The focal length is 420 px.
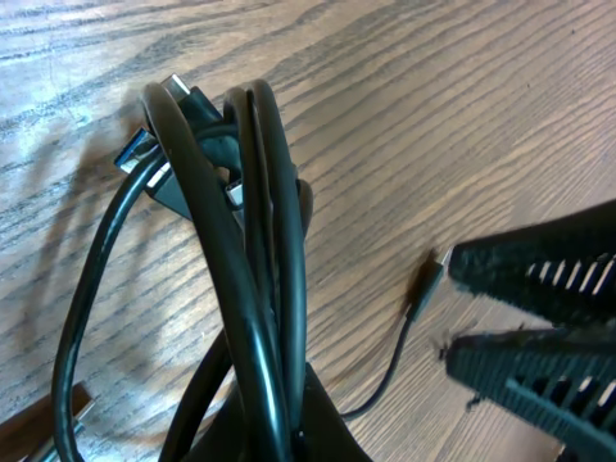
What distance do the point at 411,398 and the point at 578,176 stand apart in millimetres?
302

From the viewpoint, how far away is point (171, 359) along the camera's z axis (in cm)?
15.3

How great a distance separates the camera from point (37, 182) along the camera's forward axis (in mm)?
118

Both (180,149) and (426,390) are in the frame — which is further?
(426,390)

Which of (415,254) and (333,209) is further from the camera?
(415,254)

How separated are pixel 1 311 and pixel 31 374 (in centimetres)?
2.2

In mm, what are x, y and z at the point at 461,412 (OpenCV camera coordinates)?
(112, 134, 311)

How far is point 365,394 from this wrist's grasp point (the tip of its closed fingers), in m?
0.15

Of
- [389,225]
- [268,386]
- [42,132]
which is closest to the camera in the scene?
[268,386]

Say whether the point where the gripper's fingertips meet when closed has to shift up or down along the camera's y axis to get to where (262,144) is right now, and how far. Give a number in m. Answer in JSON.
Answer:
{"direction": "up", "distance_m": 0.050}

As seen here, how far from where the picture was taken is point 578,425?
0.11 meters

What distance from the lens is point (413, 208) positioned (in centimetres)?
24.5

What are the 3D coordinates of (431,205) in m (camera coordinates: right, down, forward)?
(0.074, -0.015, 0.256)

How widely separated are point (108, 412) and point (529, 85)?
35.3 centimetres

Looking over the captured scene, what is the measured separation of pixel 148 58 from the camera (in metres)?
0.14

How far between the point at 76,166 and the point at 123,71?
0.113ft

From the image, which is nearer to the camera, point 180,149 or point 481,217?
point 180,149

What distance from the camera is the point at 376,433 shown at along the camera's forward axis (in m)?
0.24

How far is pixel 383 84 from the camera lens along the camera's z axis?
0.22 m

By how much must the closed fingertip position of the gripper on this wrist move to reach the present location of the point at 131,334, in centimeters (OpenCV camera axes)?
(-5.5, 0.2, 4.7)

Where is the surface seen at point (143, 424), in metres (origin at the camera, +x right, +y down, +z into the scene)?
(-0.060, 0.070, 0.148)

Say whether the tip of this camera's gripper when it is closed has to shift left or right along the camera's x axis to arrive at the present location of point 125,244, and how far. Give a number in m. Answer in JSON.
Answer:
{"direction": "left", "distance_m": 0.056}

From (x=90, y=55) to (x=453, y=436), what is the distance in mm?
324

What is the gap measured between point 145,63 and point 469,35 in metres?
0.21

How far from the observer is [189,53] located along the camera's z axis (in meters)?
0.15

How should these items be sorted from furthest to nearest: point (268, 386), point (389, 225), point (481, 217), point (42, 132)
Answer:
point (481, 217)
point (389, 225)
point (42, 132)
point (268, 386)

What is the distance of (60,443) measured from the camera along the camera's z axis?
0.12 m
